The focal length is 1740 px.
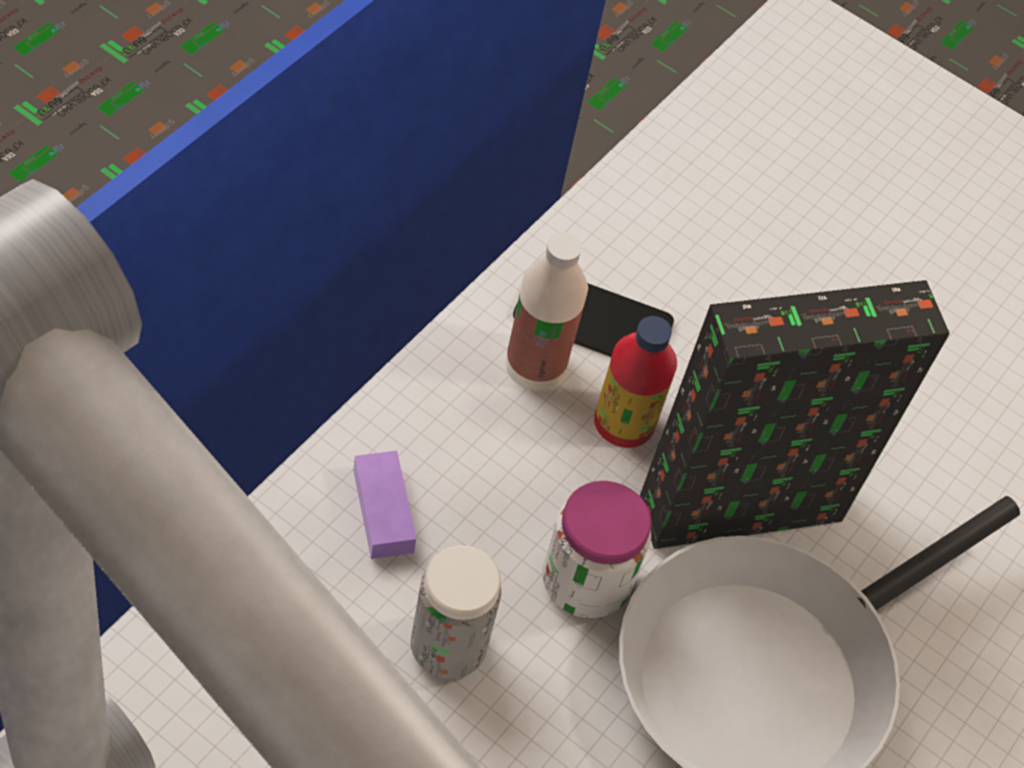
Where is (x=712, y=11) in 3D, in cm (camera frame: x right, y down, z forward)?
(37.8, -70.2, 327.1)

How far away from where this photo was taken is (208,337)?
72.62 inches

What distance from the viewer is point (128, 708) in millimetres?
1410

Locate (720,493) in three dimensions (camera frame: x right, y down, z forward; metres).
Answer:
(0.179, 0.094, 1.492)

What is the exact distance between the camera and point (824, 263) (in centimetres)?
176.8

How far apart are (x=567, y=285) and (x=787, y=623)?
1.162ft

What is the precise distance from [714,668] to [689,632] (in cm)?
3.8

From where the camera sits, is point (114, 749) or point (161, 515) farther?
point (114, 749)

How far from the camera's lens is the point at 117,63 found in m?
3.01

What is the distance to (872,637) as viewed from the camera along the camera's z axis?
58.84 inches

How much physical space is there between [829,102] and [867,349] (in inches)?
24.67

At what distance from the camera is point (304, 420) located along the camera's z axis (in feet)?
7.30

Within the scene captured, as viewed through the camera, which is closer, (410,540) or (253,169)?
(410,540)

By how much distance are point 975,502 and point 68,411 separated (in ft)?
3.62

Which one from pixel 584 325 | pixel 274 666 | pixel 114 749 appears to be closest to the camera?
pixel 274 666

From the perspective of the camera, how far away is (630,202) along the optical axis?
1.78 m

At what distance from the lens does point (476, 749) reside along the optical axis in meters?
1.43

